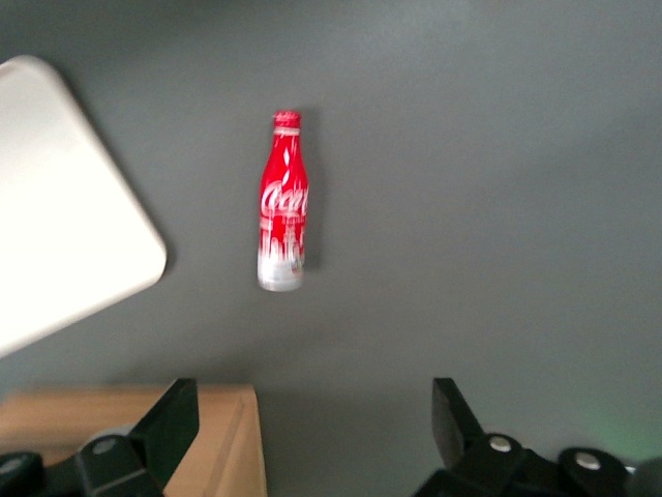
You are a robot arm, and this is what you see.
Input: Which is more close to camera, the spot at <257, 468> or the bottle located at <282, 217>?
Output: the bottle located at <282, 217>
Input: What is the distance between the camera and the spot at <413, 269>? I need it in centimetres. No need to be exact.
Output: 48 cm
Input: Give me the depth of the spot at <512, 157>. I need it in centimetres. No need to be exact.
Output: 44 cm
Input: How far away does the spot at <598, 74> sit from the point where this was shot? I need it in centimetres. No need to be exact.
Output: 42 cm
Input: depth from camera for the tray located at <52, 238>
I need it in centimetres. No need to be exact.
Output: 46 cm
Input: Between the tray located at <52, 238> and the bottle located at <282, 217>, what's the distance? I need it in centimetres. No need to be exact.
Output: 28 cm
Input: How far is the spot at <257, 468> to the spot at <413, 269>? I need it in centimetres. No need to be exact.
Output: 33 cm
